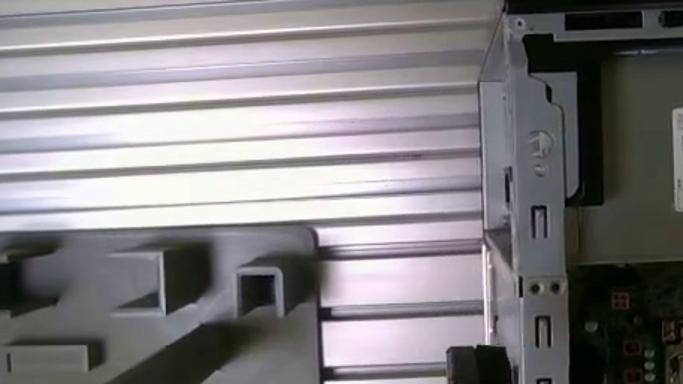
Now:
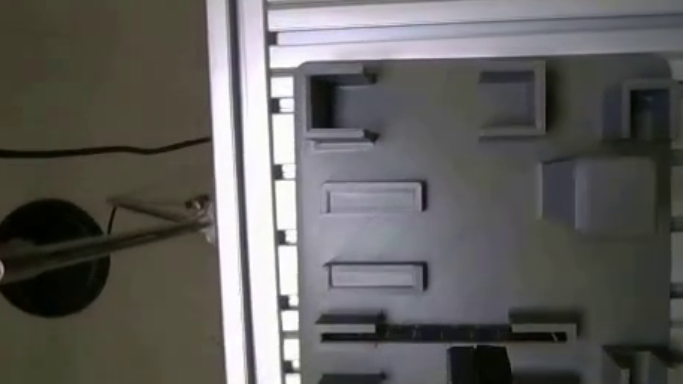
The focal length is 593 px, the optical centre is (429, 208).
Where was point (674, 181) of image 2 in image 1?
[325, 334]
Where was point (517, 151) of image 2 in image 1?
[178, 313]
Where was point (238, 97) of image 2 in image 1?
out of view
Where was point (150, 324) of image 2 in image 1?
hidden
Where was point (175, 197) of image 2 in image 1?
hidden
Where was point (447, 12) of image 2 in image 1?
[118, 186]
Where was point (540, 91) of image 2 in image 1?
[160, 278]
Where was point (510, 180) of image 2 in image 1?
[173, 338]
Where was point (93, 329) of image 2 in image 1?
out of view
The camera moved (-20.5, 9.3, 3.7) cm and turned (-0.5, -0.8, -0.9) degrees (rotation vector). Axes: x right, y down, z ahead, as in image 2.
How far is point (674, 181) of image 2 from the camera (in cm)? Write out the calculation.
Match in image 1: (325, 334)
Lens distortion: small
Corrected for the turn = (325, 334) rotated by (0.5, 0.8, 0.9) degrees = (332, 327)
Parallax in x = 332 − 674 = -342 px
Pixels from centre = 332 − 429 = -97 px
Depth = (focal length × move right − pixels from centre × move ahead) / parallax = (593 × (-20.5) − (-97) × 3.7) / (-342) = (-12156.5 − (-358.9)) / (-342) = -11797.6 / (-342) = 34.5 cm
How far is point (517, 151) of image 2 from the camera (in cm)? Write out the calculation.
Match in image 1: (178, 313)
Lens distortion: small
Corrected for the turn = (178, 313) rotated by (0.5, 0.8, 0.9) degrees = (187, 303)
Parallax in x = 187 − 517 = -330 px
Pixels from centre = 187 − 429 = -242 px
Depth = (focal length × move right − pixels from centre × move ahead) / parallax = (593 × (-20.5) − (-242) × 3.7) / (-330) = (-12156.5 − (-895.4)) / (-330) = -11261.1 / (-330) = 34.1 cm
